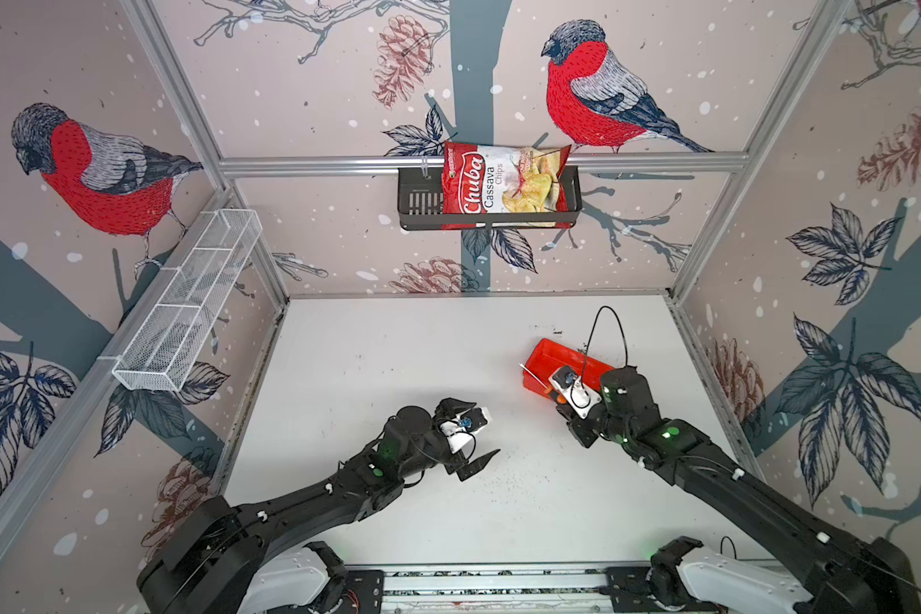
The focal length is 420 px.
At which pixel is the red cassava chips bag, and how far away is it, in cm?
(476, 178), 89.2 cm
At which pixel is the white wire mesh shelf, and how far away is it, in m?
(186, 297), 0.798 m
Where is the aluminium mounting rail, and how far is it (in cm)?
(528, 592), 75.7 cm
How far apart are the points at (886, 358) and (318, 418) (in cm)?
107.4
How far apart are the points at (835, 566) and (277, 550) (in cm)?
58.5
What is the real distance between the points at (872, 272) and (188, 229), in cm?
125.0
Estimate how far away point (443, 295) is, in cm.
127.6
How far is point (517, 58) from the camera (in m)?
0.825
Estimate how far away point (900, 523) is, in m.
0.646
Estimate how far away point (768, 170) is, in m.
0.925
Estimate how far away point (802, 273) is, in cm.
79.5
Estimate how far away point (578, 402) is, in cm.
70.7
